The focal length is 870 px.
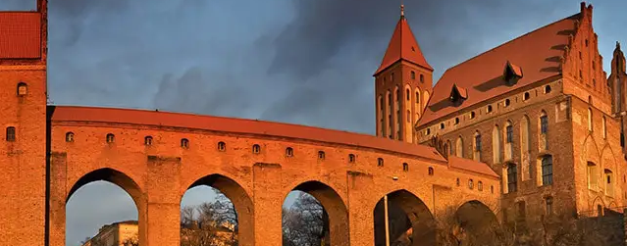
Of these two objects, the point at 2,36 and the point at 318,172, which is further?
the point at 318,172

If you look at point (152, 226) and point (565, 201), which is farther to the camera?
point (565, 201)

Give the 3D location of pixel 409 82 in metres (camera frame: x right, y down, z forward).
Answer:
(8.62, -3.61, 79.22)

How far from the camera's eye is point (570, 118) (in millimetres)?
63855

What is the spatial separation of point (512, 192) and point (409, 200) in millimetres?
12729

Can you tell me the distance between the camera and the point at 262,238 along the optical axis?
48.3 metres

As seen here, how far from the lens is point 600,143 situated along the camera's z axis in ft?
222

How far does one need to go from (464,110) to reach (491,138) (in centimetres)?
469

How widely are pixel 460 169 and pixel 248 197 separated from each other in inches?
779

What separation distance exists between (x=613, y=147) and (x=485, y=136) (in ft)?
32.8

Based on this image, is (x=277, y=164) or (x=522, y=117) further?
(x=522, y=117)

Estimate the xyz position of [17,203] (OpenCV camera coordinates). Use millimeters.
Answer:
(-14140, 3840, 40682)

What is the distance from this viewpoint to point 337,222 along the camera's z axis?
53.4 m

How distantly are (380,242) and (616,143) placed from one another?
68.1 ft

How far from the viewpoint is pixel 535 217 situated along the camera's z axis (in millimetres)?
64016

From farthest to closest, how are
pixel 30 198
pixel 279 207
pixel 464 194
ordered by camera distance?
pixel 464 194 > pixel 279 207 > pixel 30 198

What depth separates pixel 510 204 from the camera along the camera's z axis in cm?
6681

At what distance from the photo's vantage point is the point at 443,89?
78.8 m

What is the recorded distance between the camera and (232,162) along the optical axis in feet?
160

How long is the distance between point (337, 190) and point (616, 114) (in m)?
38.7

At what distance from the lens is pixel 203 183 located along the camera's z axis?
1962 inches

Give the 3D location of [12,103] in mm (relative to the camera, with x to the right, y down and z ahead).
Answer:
(-14755, -965, 41820)

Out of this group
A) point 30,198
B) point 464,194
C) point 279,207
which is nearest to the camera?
point 30,198
